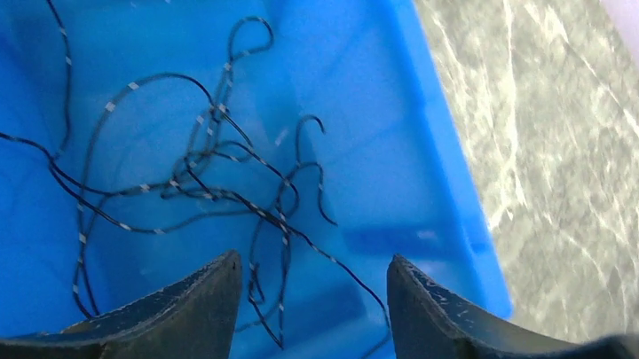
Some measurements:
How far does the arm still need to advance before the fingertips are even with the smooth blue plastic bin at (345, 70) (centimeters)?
7.4 centimeters
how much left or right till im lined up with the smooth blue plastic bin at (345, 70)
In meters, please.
right: 0.012 meters
